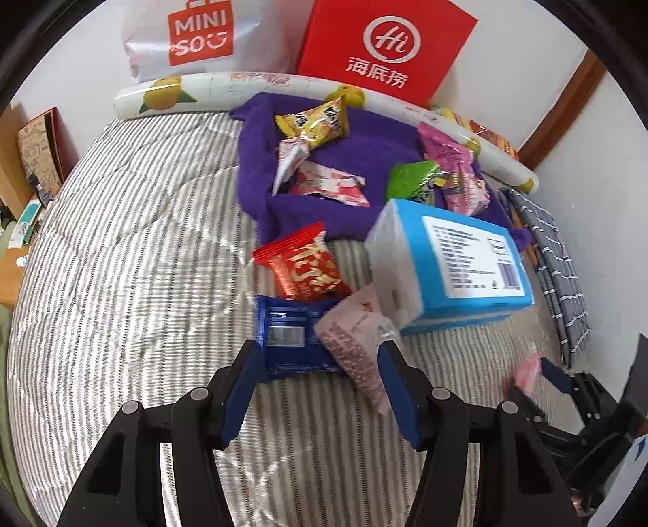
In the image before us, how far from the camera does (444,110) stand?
36.8cm

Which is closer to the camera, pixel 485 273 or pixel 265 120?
pixel 485 273

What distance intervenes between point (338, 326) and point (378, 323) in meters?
0.027

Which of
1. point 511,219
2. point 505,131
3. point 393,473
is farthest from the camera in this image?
point 505,131

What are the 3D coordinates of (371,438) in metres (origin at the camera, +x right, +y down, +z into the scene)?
(0.036, 0.107, 0.143)

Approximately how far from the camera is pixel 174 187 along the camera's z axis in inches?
7.59

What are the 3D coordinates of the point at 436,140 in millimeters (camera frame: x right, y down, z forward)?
(159, -192, 272)

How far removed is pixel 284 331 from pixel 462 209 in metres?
0.241

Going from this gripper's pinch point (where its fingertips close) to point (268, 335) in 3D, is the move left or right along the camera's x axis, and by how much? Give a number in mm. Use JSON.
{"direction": "left", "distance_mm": 30}

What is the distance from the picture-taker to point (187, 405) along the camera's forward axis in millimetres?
65

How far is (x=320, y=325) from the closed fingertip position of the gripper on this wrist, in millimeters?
16

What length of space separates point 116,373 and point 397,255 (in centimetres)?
20.8

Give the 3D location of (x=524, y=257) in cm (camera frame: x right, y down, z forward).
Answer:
(34.3, -4.1, 31.0)

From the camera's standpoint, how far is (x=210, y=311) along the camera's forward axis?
156mm

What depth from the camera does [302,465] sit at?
4.91 inches

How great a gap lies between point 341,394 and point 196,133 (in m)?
0.310

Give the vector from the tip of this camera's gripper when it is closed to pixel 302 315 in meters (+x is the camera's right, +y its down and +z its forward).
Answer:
(-0.010, -0.015, 0.016)

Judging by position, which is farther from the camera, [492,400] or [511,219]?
[511,219]

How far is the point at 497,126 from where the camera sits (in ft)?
1.446

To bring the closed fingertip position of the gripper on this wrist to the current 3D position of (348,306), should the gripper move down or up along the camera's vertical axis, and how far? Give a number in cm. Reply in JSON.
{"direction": "up", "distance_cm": 1.9}

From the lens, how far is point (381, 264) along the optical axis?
0.600 ft

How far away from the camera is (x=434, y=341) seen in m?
0.191

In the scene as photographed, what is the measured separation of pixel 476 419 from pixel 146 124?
41.8cm

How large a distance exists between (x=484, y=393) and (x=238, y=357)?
0.717ft

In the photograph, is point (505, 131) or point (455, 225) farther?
point (505, 131)

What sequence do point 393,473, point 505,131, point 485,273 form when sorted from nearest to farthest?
point 393,473 < point 485,273 < point 505,131

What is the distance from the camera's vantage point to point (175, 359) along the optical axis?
0.441ft
